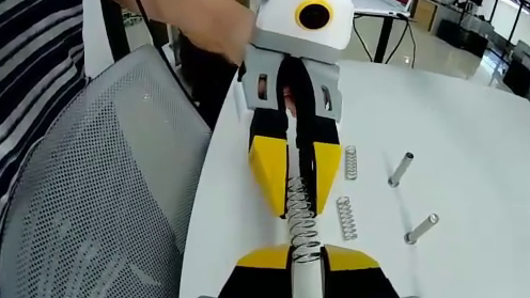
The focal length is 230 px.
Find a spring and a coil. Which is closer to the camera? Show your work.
Spring: at (305, 241), depth ≈ 12.2 cm
Coil: at (349, 151), depth ≈ 34.5 cm
Depths: 12.2 < 34.5
Answer: spring
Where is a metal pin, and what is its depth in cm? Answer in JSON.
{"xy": [411, 236], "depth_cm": 23.8}
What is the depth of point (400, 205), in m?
0.282
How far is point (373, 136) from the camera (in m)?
0.378
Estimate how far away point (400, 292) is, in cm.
19.8
